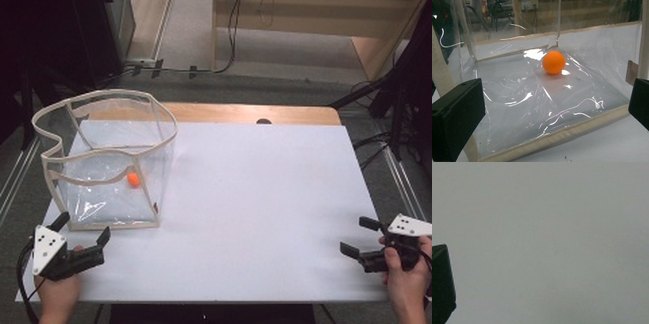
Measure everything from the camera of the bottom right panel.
<question>Need to know the nearer one: pixel <584, 212> or pixel <622, 288>. Tell me briefly.</question>
<answer>Pixel <622, 288> is nearer the lens.</answer>
<question>Need to know the nearer one: pixel <579, 290> or pixel <484, 191>. Tell me briefly.</question>
<answer>Pixel <579, 290> is nearer the lens.</answer>
<question>Need to know the nearer one: pixel <529, 286> or pixel <448, 239>. Tell me briefly.</question>
<answer>Pixel <529, 286> is nearer the lens.</answer>
<question>What is the depth value of pixel <456, 237>? Tell me briefly.</question>
<answer>23.0 centimetres, roughly.</answer>
<question>How far is pixel <448, 239> away from pixel <529, 286>? Tell me briefly.</question>
<answer>Just about 10.1 centimetres.</answer>
